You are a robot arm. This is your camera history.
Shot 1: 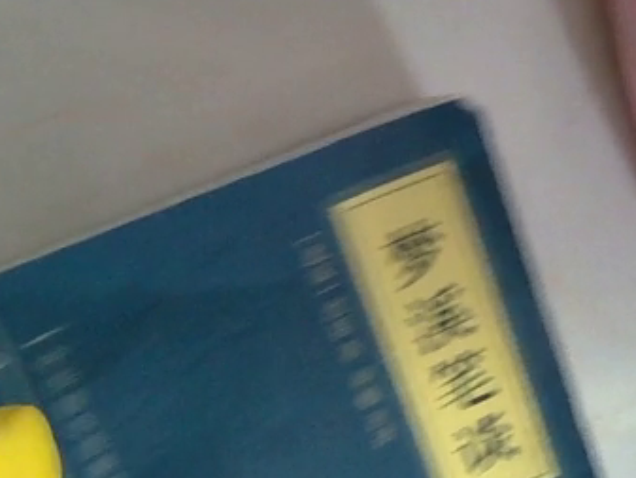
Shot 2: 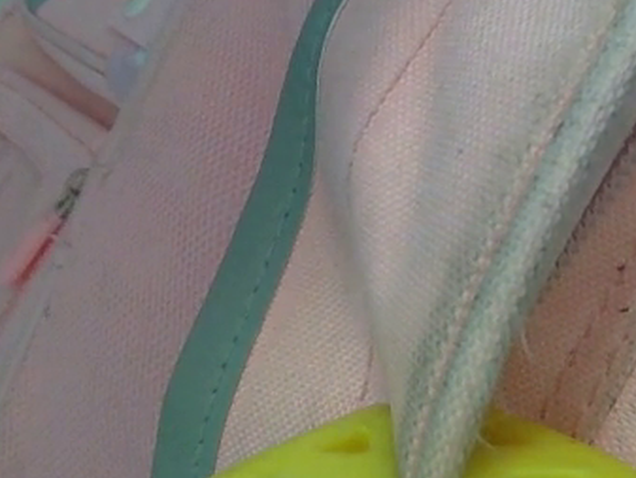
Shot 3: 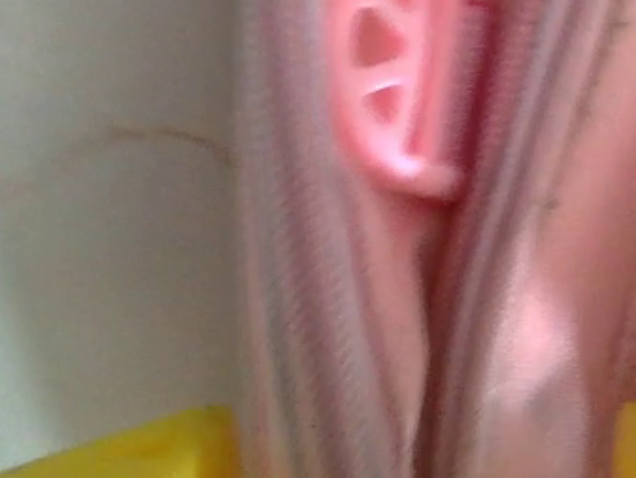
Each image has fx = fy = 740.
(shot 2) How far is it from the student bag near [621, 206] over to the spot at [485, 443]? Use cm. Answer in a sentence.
The actual distance between the student bag near [621, 206] and the spot at [485, 443] is close to 3.2 centimeters.
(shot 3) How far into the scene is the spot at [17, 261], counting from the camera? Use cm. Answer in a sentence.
The photo places the spot at [17, 261] at a depth of 11.2 centimeters.
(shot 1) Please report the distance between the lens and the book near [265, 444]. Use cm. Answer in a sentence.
The range from the camera to the book near [265, 444] is 18.2 centimeters.
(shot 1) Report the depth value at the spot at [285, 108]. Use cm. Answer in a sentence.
The photo places the spot at [285, 108] at a depth of 18.8 centimeters.
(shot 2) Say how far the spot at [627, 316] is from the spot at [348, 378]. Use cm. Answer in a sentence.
The distance from the spot at [627, 316] to the spot at [348, 378] is 3.8 centimeters.
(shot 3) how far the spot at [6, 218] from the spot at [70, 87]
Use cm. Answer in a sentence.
Measured point to point, the spot at [6, 218] and the spot at [70, 87] are 2.0 centimeters apart.
